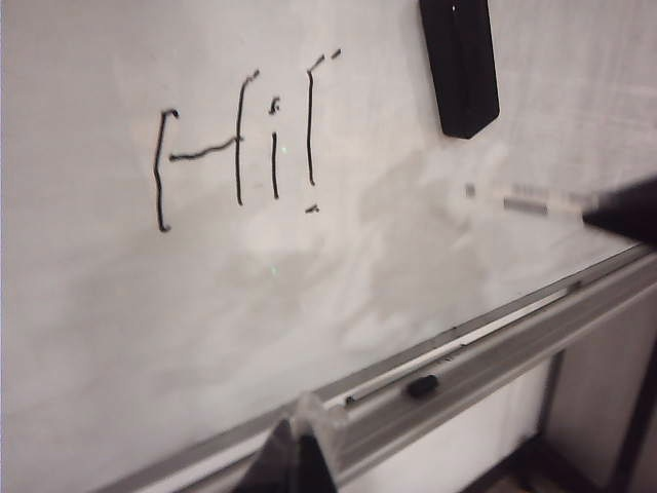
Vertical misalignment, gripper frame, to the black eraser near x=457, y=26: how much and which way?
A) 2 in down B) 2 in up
B)
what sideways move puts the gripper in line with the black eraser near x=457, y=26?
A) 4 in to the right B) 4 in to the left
A)
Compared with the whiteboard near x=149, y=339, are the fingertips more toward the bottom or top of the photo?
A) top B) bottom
B)
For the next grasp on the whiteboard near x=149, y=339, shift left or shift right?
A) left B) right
A)
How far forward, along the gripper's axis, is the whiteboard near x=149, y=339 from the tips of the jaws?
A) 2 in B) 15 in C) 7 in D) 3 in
C)
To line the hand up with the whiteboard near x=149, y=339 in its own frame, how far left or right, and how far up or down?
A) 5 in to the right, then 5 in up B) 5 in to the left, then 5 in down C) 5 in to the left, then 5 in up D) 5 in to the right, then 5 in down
B)
